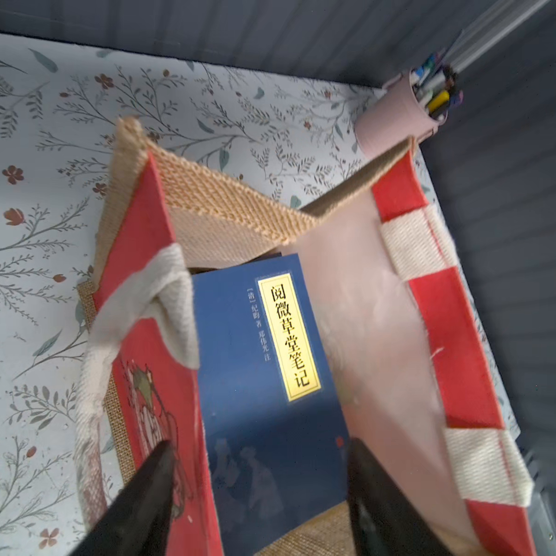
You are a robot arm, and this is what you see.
Q1. How far away along the pointing direction is the navy book from the gripper fingertips? Answer in inches.
A1. Approximately 3.7 in

Q2. The yellow title label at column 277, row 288: left or right of the hand?
A2. Right

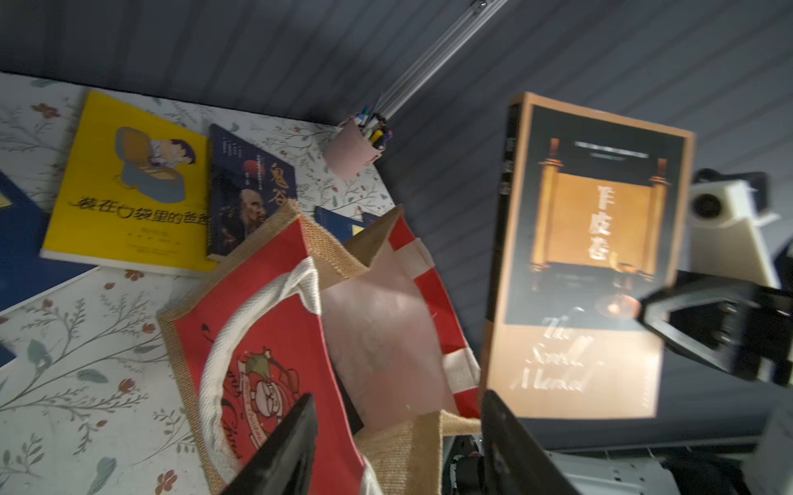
Q3. How far away along the pointing direction is the white handle from the gripper fingertips? Answer in inches.
A3. Approximately 3.9 in

Q4. The white handle: left or right of the hand?
A4. Left

